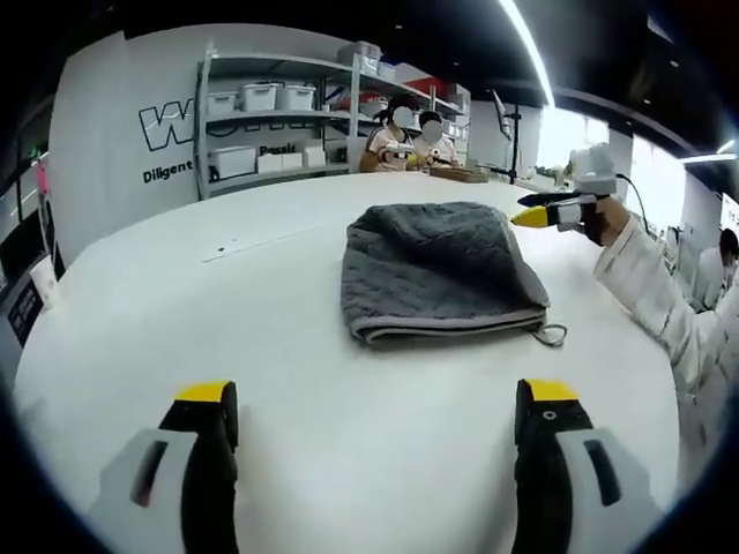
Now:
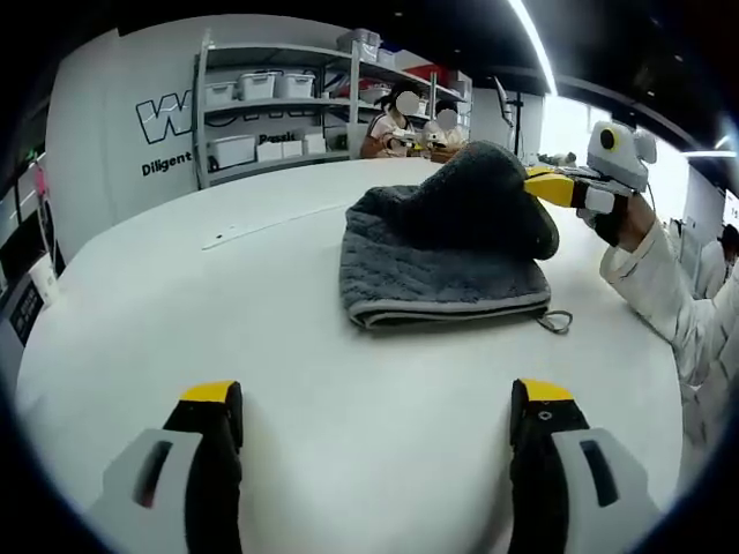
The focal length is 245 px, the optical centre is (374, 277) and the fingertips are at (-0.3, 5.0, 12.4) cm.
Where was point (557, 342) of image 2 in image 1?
[552, 354]
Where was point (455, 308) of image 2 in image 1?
[452, 324]
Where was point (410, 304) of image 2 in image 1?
[409, 320]
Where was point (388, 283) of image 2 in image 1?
[388, 299]
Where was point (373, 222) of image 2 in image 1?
[373, 239]
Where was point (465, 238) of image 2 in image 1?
[463, 255]
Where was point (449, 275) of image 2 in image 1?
[446, 292]
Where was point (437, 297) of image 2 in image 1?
[434, 314]
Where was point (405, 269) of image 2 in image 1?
[404, 286]
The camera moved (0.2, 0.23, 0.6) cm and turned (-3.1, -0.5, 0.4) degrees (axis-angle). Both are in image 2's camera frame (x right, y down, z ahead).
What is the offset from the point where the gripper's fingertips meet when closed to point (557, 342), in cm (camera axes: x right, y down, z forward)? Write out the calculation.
In image 1: (552, 354)
Lens distortion: too large to triangulate
Depth ≈ 15.2 cm
Right of the camera ≈ 14.8 cm
Down from the camera ≈ 5.2 cm
Offset = (right, down, depth) - fingertips = (14.8, 5.2, 15.2) - (-0.3, 5.0, 12.4) = (15.1, 0.2, 2.8) cm
Between the fingers? no
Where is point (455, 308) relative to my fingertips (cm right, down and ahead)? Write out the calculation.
In image 1: (452, 324)
Lens distortion: small
With the camera's turn undone = (452, 324) rotated by (3.1, 0.5, -0.4) degrees = (454, 310)
Disparity in y = 310 - 308 = 2 px, too small to triangulate
Depth ≈ 16.0 cm
Right of the camera ≈ 5.6 cm
Down from the camera ≈ 2.1 cm
Offset = (right, down, depth) - fingertips = (5.6, 2.1, 16.0) - (-0.3, 5.0, 12.4) = (5.9, -2.9, 3.6) cm
Between the fingers? no
